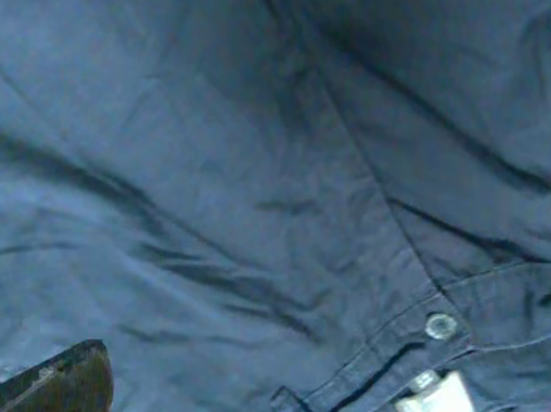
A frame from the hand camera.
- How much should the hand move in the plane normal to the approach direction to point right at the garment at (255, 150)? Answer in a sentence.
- To line the gripper up with the garment at (255, 150) in its own frame, it should move 0.056m left and 0.022m down.
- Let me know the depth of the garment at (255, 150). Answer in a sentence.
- The garment lies at roughly 0.294m from the camera.
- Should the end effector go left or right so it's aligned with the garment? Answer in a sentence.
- Horizontally, the garment is offset from the gripper to the left.
